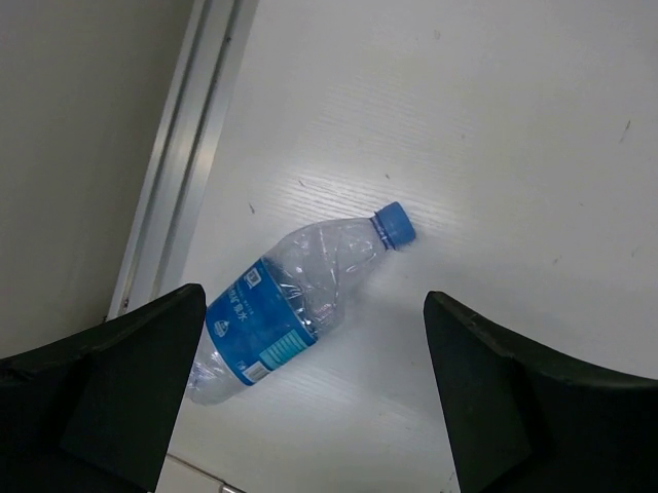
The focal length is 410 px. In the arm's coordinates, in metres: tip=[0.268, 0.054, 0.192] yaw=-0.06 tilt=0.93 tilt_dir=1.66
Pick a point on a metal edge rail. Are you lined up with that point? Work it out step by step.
Metal edge rail: at (186, 135)
Going straight down, the gripper lands at: (363, 278)
Offset right in the picture ≈ -0.161 m
Offset up in the picture ≈ 0.127 m
Picture right, in the arm's axes = (cos(yaw), sin(yaw)) = (cos(-0.06), sin(-0.06)) = (0.998, -0.060)
Picture up, in the arm's axes = (-sin(yaw), cos(yaw)) = (0.060, 0.998)
Move = offset right × picture right + offset up × picture up = -0.161 × (0.998, -0.060) + 0.127 × (0.060, 0.998) = (-0.153, 0.136) m
Goal = tip + move = (0.268, 0.054) + (-0.153, 0.136) = (0.115, 0.190) m
Distance to move = √((-0.153)² + 0.136²) = 0.205 m
Lined up (within 0.02 m)? 0.205 ≥ 0.02, so no
